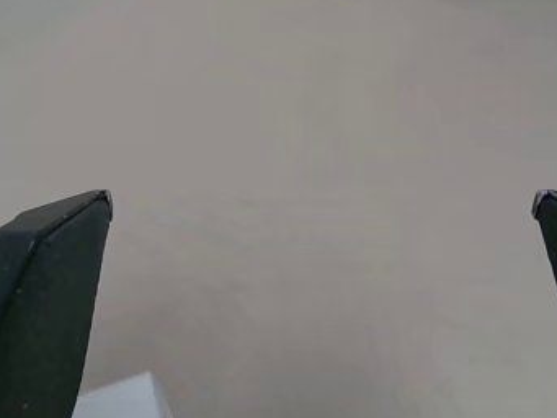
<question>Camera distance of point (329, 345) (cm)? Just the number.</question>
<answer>20.0</answer>
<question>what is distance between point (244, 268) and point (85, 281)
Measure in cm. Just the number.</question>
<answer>13.1</answer>
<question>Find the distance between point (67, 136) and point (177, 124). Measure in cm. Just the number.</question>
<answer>4.6</answer>
